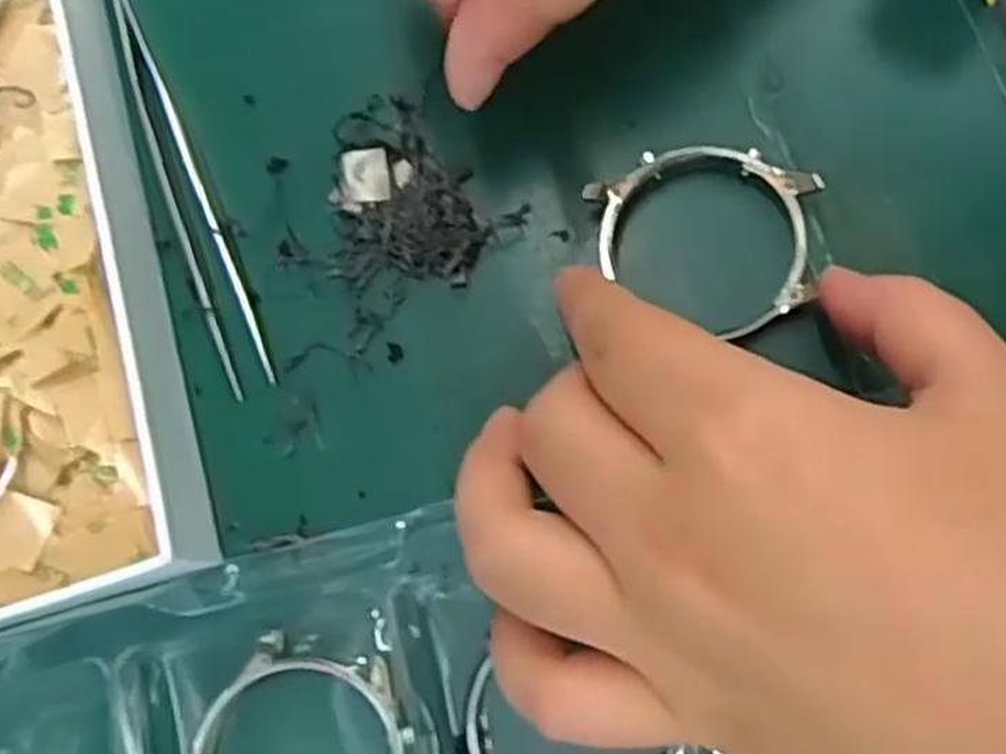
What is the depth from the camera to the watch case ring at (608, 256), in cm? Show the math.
Edge pixels: (585, 187), (823, 187)
Physical span across the view ≈ 5.6 cm
Span in pixels = 823 - 585 = 238 px
Focal length ≈ 950 px
Distance = focal length · physical span / span in pixels = 950 · 5.6 / 238 = 22.4 cm
